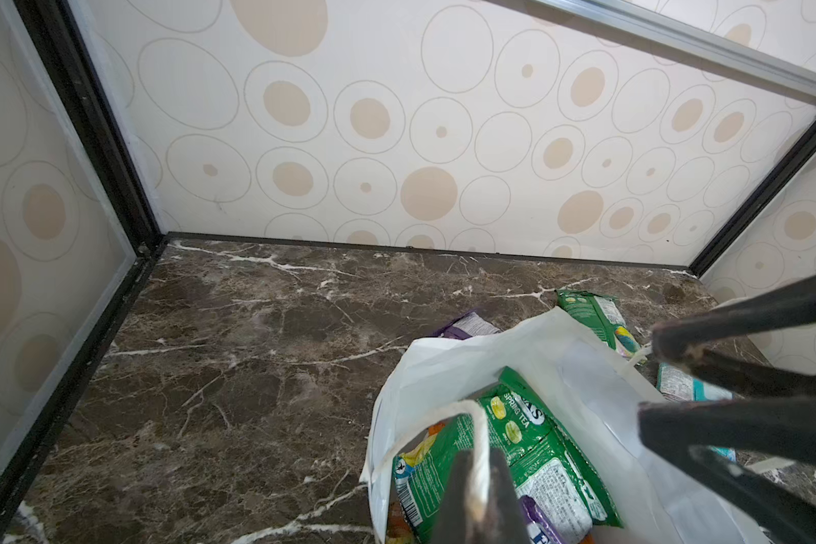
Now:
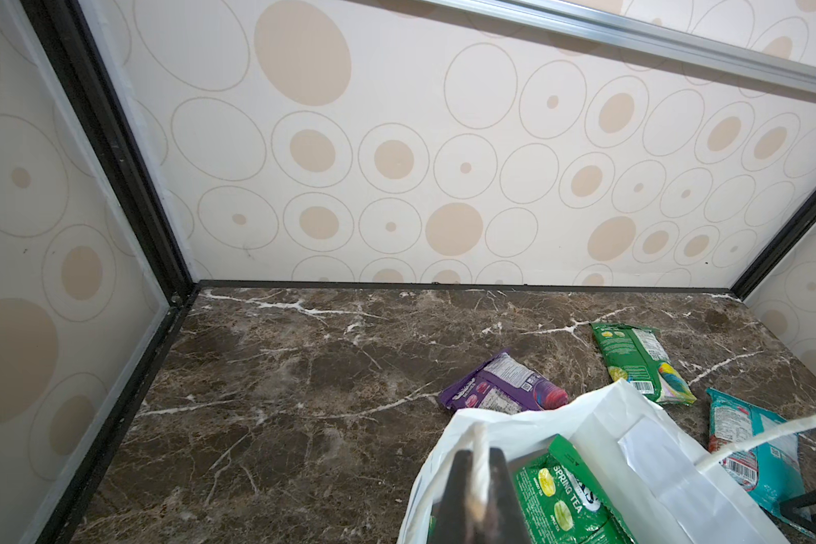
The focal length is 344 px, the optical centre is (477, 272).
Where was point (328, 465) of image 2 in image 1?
[300, 406]
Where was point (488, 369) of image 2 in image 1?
[457, 326]
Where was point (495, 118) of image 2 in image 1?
[471, 84]
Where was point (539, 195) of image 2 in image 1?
[513, 165]
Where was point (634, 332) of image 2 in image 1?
[595, 299]
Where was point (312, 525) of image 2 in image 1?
[283, 456]
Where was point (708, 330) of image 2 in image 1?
[664, 302]
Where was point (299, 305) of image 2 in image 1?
[272, 260]
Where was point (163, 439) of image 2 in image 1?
[133, 378]
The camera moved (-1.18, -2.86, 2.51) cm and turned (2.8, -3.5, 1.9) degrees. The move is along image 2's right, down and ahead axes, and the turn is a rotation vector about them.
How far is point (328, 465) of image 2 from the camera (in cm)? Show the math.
Match in image 1: (300, 406)
Lens distortion: small, but non-square pixels can throw off triangulation
Depth by eye ≈ 39.2 cm
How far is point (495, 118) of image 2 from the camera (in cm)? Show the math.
Match in image 1: (471, 84)
Lens distortion: small, but non-square pixels can throw off triangulation
Depth by eye ≈ 50.9 cm
